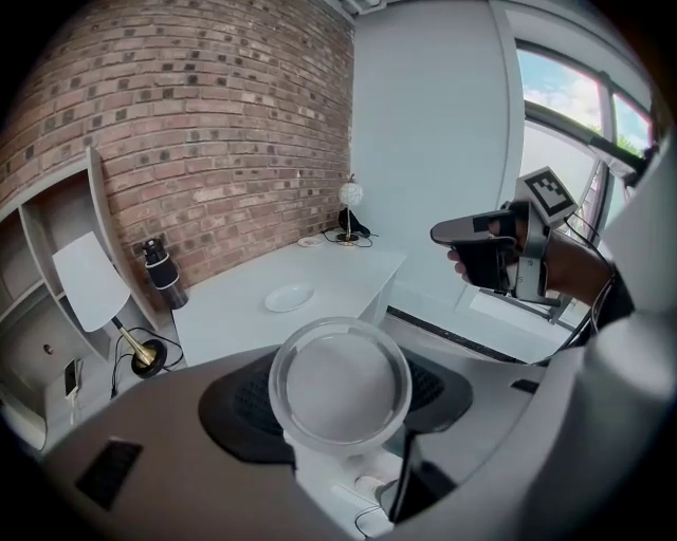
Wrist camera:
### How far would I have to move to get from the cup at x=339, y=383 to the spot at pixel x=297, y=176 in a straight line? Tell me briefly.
Roughly 37 in.

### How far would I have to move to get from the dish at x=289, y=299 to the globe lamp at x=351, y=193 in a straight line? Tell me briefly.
Roughly 23 in.

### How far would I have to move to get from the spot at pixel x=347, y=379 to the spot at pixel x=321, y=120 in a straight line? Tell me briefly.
Roughly 46 in.

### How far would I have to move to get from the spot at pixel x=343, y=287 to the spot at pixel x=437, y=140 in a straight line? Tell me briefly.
Roughly 42 in.

